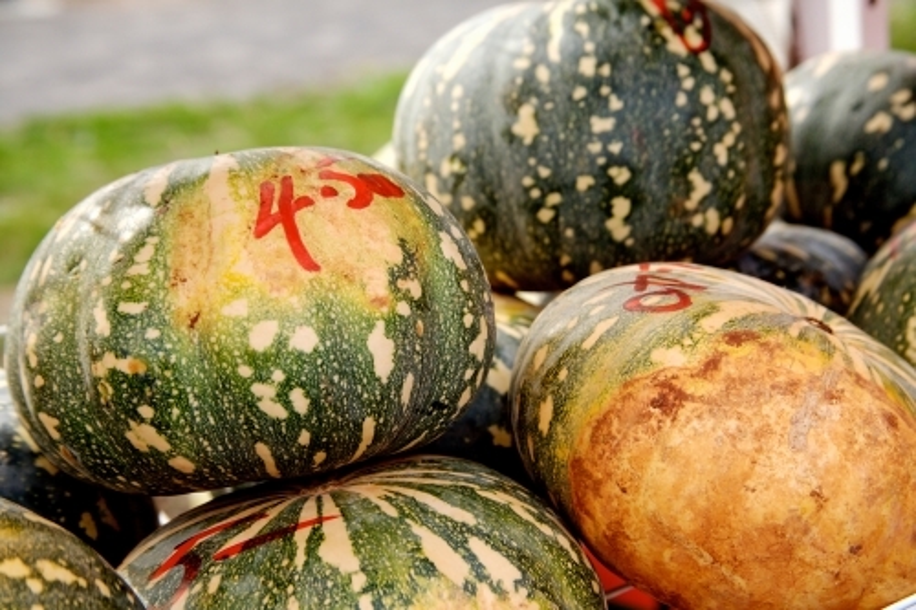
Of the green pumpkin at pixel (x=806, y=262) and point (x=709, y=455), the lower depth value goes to point (x=709, y=455).
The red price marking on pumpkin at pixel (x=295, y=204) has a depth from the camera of 98.6 centimetres.
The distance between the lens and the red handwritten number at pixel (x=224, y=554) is 96.5 centimetres.
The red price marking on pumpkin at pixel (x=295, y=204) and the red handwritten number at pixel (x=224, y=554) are 19.2 centimetres apart.
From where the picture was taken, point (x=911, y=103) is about 142.0 centimetres away.
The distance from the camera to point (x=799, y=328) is 102.0 centimetres.
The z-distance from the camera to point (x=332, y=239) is 97.8 centimetres.
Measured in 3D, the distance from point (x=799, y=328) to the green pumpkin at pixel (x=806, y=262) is 37.6 centimetres.
